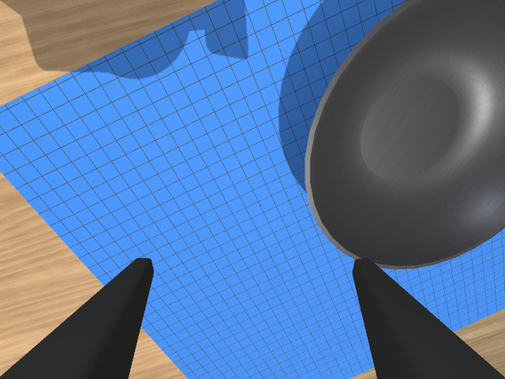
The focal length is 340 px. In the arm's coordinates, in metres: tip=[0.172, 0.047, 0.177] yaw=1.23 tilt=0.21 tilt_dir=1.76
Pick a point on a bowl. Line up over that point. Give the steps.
Bowl: pixel (414, 136)
Spot straight below the gripper: (218, 145)
Gap right in the picture ≈ 0.138 m
Gap up in the picture ≈ -0.001 m
Picture right, in the arm's axes = (cos(yaw), sin(yaw)) = (cos(1.23), sin(1.23)) = (0.334, 0.942)
Picture up, in the arm's axes = (-sin(yaw), cos(yaw)) = (-0.942, 0.334)
Move = gap right × picture right + gap up × picture up = 0.138 × (0.334, 0.942) + (-0.001) × (-0.942, 0.334) = (0.047, 0.130) m
New position = tip + move = (0.172, 0.047) + (0.047, 0.130) = (0.219, 0.177) m
Distance to move = √(0.047² + 0.130²) = 0.138 m
Already lined up (within 0.02 m)? 0.138 ≥ 0.02, so no
